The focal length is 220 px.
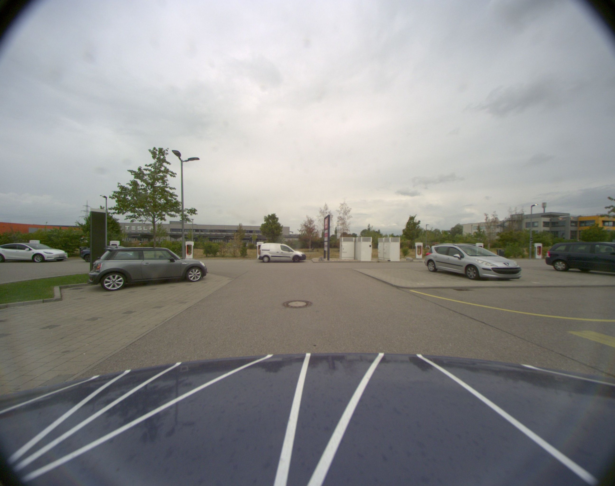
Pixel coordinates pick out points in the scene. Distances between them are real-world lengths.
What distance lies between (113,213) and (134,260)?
2767 mm

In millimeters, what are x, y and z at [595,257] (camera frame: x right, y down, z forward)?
(14132, 605, 10627)

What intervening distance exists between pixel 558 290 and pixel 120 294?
1487 cm

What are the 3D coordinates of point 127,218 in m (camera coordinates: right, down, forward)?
(-8.69, -1.29, 10.34)

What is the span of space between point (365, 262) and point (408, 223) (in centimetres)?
1720

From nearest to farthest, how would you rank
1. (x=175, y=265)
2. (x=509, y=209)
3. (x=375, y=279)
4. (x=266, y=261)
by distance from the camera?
(x=175, y=265), (x=375, y=279), (x=266, y=261), (x=509, y=209)

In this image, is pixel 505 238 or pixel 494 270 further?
pixel 505 238

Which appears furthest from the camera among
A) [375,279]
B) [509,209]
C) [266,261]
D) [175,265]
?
[509,209]

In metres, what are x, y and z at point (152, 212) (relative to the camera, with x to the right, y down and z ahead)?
(-6.85, -1.44, 9.45)

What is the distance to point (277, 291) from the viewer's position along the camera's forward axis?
300 inches

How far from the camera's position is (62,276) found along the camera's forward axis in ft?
35.0

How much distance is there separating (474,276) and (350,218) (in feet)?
105

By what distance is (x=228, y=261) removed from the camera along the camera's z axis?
2124 cm

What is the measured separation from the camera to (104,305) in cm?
593

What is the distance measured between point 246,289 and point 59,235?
2839 centimetres

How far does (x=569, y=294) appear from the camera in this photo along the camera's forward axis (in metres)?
7.01

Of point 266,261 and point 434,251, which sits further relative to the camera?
point 266,261

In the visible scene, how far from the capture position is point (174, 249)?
914 inches

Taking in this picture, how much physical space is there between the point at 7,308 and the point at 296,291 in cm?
738

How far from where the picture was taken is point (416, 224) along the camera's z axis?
32.0 metres

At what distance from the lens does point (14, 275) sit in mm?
11067

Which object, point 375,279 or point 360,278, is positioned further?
point 360,278

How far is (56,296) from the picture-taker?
6622 millimetres
